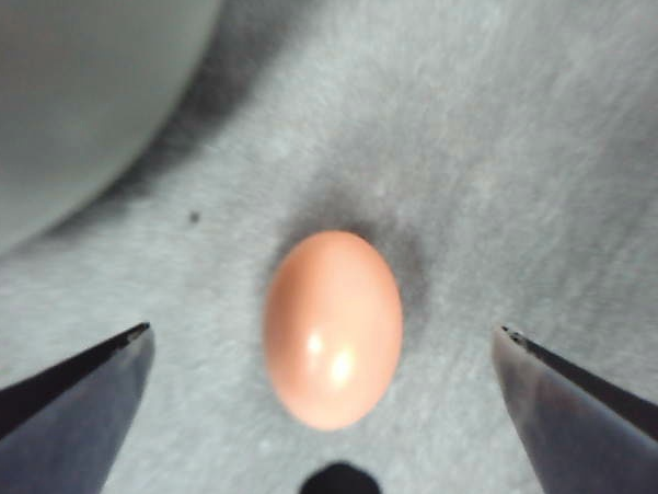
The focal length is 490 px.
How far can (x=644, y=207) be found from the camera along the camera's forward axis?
167 millimetres

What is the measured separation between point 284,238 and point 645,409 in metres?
0.12

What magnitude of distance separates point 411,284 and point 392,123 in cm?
5.8

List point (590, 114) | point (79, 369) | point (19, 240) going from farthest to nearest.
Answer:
point (590, 114) > point (19, 240) > point (79, 369)

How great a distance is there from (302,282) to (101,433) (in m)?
0.06

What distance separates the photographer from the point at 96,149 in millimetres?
147

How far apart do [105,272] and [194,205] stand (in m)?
0.04

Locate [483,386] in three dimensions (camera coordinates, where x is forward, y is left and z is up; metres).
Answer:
(0.169, -0.053, -0.047)

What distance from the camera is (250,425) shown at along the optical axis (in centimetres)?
17.6

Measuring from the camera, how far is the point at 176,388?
17.9cm

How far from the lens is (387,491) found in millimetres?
169

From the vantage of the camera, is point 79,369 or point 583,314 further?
point 583,314

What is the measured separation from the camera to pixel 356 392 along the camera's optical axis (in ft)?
0.46

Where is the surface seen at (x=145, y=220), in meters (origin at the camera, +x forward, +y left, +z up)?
(0.185, 0.068, 0.010)

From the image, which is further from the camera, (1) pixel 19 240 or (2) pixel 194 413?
(2) pixel 194 413

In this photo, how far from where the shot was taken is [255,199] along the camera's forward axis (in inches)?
7.12

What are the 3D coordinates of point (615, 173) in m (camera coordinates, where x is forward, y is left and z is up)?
(0.169, -0.098, 0.025)

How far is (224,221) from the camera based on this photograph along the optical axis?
0.18 metres

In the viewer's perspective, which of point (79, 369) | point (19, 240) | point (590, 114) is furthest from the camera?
point (590, 114)

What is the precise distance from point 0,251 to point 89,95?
2.13 inches

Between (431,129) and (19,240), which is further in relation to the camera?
(431,129)

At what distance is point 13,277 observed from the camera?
188mm

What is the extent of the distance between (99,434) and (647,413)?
106 millimetres
